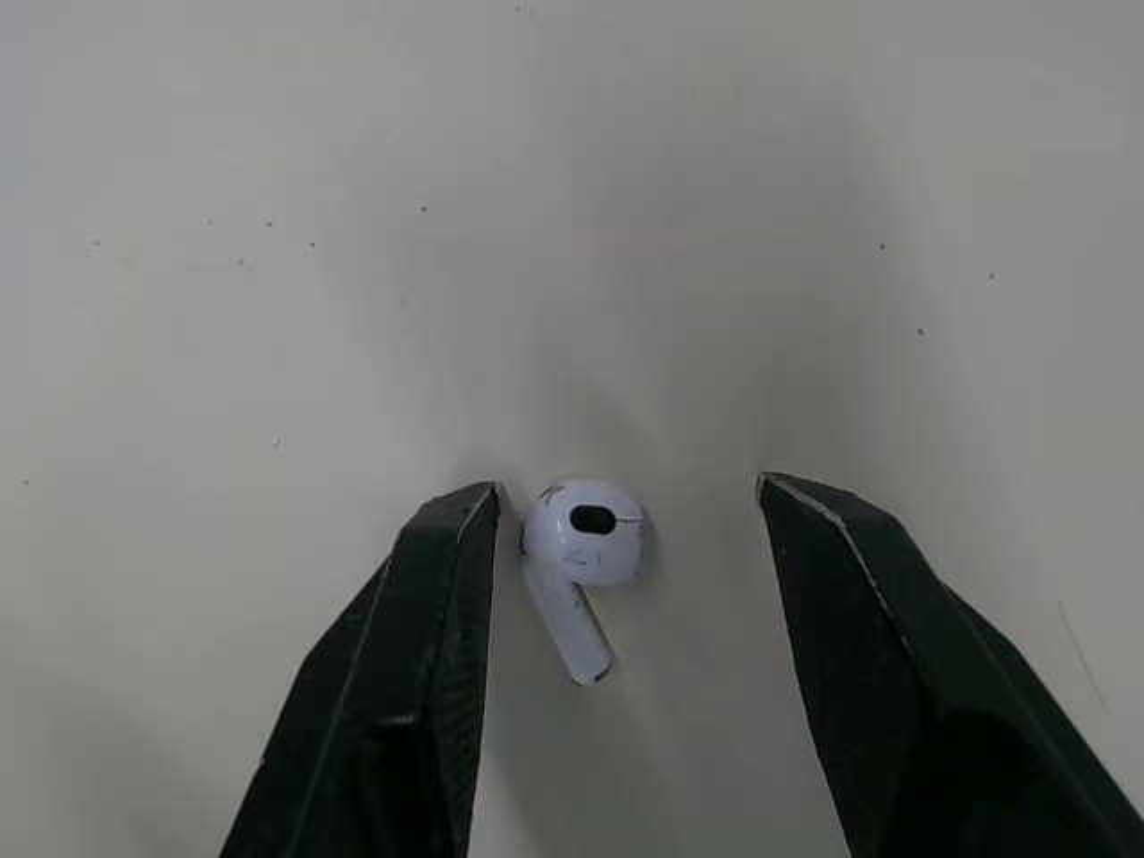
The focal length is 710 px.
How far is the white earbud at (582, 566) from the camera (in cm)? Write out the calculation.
Physical size ≈ 3.0 cm
Opposite edges: (582, 479), (582, 683)
Size in pixels = 683 - 479 = 204 px
Distance = focal length * physical size / size in pixels = 710 * 3.0 / 204 = 10.4 cm
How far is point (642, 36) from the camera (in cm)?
10.2
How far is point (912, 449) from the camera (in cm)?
10.7
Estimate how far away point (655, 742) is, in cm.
10.4
